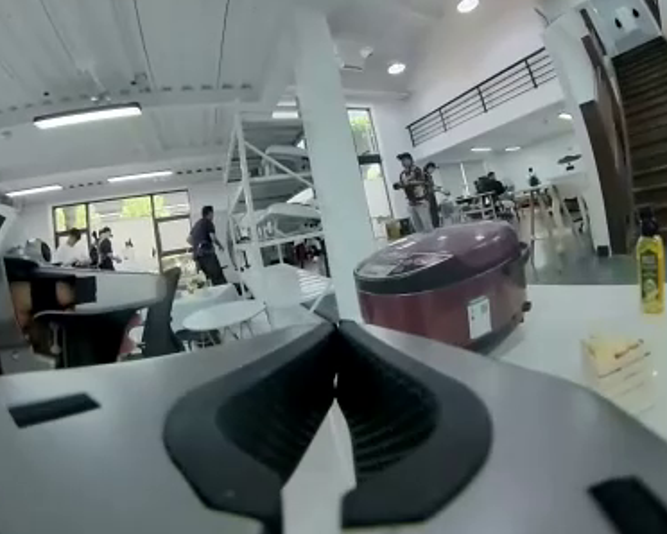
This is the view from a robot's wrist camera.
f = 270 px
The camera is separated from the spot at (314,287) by 2.20 meters.
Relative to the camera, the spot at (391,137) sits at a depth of 7.78 meters.
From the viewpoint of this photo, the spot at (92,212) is 4.79 meters away.
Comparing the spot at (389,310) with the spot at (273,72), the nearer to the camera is the spot at (389,310).
